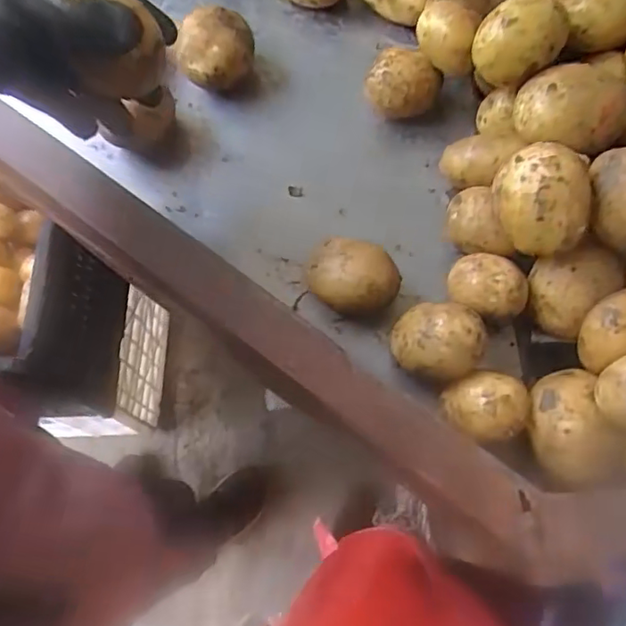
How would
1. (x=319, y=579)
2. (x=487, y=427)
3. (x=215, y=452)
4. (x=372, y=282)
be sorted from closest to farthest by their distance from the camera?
1. (x=487, y=427)
2. (x=372, y=282)
3. (x=319, y=579)
4. (x=215, y=452)

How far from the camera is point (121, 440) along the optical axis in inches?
41.02

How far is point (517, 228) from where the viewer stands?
34.6 centimetres

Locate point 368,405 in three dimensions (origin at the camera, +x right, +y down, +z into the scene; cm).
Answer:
(3.3, 5.4, 32.8)

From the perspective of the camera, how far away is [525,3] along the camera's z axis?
1.209 ft

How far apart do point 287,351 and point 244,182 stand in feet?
0.58

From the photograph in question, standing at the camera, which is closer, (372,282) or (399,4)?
(372,282)

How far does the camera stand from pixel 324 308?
410mm

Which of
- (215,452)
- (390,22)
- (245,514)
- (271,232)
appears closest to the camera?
(271,232)

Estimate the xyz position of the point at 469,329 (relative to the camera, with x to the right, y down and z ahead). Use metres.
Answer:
(0.093, 0.010, 0.335)

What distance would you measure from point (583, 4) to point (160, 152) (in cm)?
32.8

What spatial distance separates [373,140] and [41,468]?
37.4cm

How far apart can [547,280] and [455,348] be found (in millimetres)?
85

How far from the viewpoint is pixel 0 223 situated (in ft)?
2.52

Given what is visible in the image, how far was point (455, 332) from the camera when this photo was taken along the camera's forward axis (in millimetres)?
335

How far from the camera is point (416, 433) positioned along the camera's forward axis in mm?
322

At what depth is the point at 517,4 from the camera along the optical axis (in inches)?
14.57

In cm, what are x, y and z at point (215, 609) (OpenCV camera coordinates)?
(-16.8, 51.5, 99.5)

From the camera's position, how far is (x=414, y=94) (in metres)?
0.44

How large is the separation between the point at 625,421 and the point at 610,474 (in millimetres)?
32

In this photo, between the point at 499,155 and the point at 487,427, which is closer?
the point at 487,427

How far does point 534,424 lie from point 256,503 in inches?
27.81
